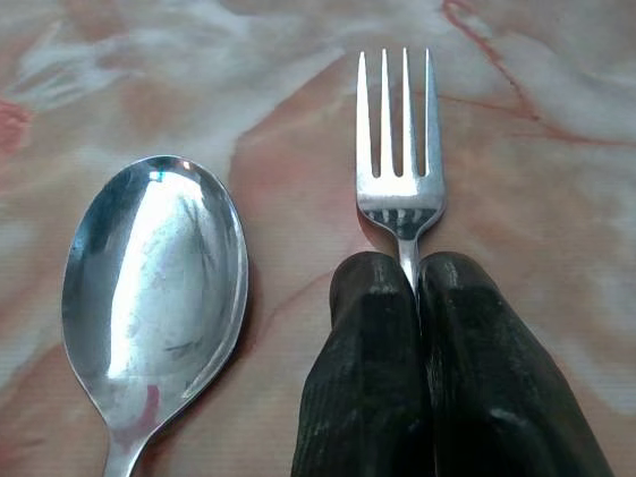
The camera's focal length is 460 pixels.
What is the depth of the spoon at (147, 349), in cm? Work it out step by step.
True size ≈ 3.6 cm
Opposite edges: (66, 349), (232, 349)
Size in pixels = 232 - 66 = 166 px
Distance = focal length · true size / size in pixels = 460 · 3.6 / 166 = 10.0 cm
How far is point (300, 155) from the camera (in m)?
0.133
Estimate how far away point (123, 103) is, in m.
0.148
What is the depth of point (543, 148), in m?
0.134
